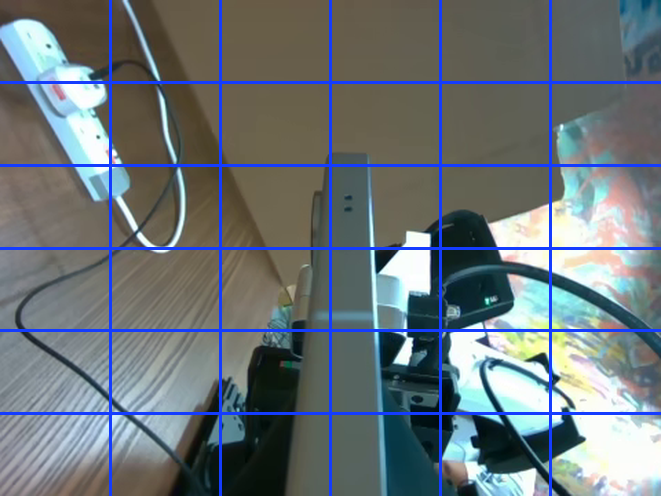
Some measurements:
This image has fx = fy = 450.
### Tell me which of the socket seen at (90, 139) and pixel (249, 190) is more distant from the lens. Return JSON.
{"estimate": "pixel (249, 190)"}

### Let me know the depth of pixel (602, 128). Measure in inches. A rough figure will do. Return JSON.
{"estimate_in": 89}

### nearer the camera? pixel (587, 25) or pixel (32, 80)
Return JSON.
{"estimate": "pixel (32, 80)"}

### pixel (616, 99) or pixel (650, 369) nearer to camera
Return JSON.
{"estimate": "pixel (616, 99)"}

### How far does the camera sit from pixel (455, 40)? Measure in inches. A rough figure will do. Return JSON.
{"estimate_in": 32}

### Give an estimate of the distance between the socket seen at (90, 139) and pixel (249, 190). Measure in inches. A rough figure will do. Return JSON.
{"estimate_in": 18}

